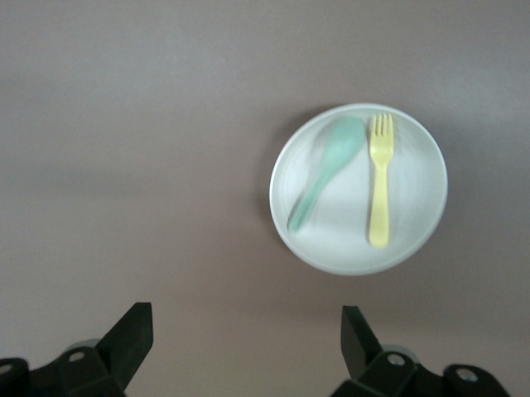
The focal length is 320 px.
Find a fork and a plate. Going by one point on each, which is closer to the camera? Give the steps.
Fork: pixel (382, 131), depth ≈ 35.9 cm
Plate: pixel (332, 243), depth ≈ 40.5 cm
Comparison: 35.9 < 40.5
Answer: fork
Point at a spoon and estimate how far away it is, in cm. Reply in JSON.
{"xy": [346, 136], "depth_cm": 35.3}
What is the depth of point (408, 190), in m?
0.382
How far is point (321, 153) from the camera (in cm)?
37.1
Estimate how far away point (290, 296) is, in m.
0.434
